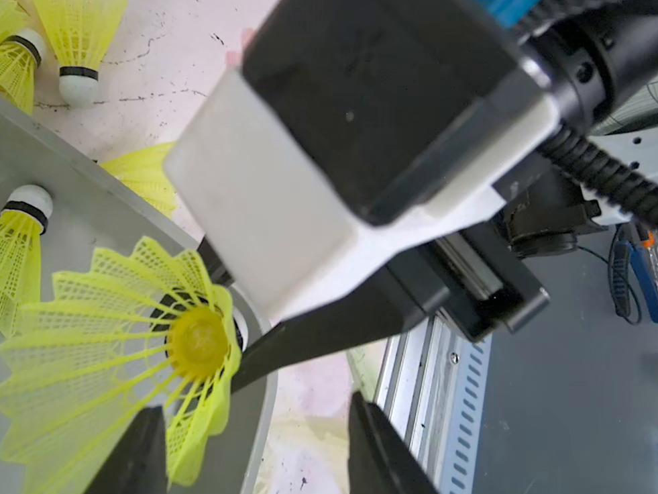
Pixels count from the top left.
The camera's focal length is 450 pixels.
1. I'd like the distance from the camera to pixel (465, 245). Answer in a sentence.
Pixel (465, 245) lies at roughly 13 cm from the camera.
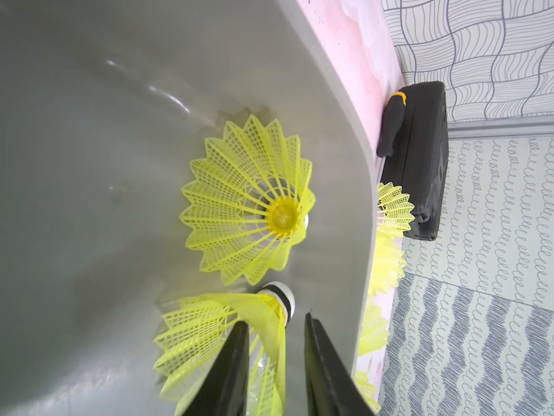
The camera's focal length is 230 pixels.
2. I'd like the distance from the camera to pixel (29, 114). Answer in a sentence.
Pixel (29, 114) lies at roughly 7 cm from the camera.
